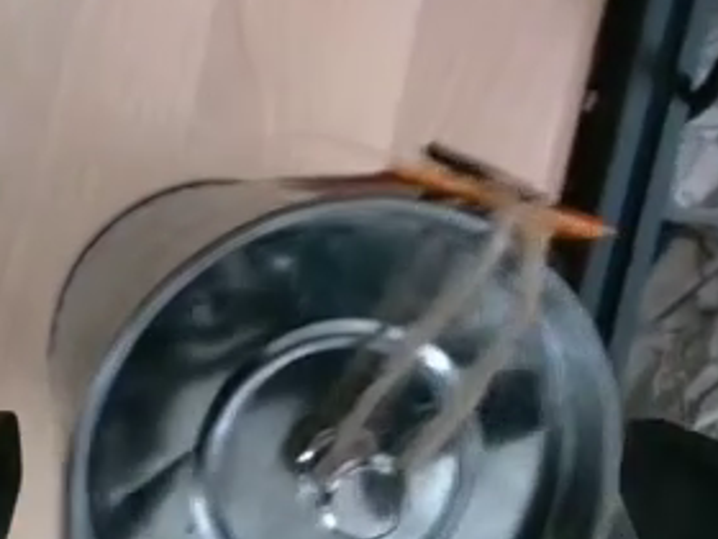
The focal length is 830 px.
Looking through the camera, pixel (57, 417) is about 17.6 cm away.
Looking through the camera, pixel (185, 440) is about 11.4 cm away.
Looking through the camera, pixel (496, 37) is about 20.8 cm away.
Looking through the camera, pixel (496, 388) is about 13.3 cm away.
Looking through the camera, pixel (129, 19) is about 17.4 cm away.
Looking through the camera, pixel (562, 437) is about 13.8 cm away.
